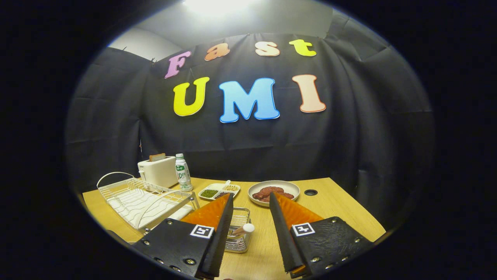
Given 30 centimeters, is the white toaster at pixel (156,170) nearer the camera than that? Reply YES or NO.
NO.
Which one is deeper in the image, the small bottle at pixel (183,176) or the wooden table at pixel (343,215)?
small bottle
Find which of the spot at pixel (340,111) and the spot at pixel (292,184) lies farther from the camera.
spot at pixel (340,111)
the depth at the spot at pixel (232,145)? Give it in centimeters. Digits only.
71.9
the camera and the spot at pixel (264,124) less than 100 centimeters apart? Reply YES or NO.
YES.
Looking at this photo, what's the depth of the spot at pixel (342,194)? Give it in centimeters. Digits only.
36.0
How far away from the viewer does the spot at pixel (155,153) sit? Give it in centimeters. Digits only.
77.1
